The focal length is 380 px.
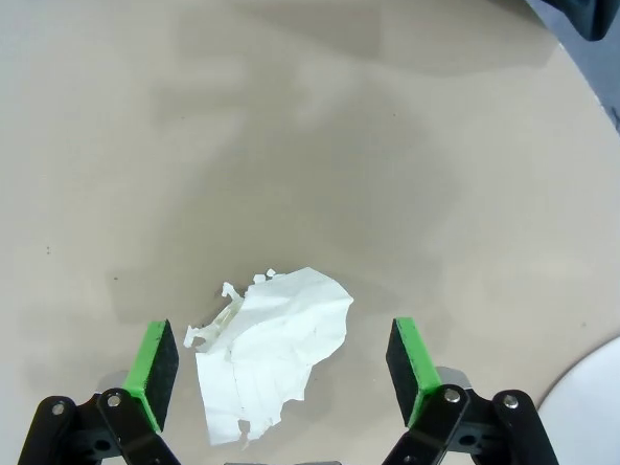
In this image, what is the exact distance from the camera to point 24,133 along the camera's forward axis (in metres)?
0.127

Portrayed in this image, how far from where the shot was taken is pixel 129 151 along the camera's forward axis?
0.450 ft

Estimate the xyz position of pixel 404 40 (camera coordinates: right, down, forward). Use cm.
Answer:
(3.7, -7.6, 13.5)

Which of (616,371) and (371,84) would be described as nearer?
(371,84)

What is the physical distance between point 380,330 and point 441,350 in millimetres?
41

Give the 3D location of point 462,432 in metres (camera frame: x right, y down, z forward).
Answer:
(0.041, 0.053, 0.087)

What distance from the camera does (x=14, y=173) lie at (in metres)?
0.132

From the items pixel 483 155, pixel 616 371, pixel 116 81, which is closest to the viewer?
pixel 116 81

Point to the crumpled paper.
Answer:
(273, 345)

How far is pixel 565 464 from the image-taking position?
7.25 inches

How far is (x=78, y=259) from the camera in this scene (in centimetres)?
14.9

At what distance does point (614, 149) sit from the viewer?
0.162m

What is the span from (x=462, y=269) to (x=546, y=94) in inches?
3.74

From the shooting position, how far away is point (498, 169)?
0.517ft

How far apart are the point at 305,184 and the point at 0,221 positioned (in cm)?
14.6

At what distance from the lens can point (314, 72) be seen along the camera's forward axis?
136 mm

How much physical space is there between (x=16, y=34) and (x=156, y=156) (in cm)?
9.1

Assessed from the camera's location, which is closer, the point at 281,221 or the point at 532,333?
the point at 281,221
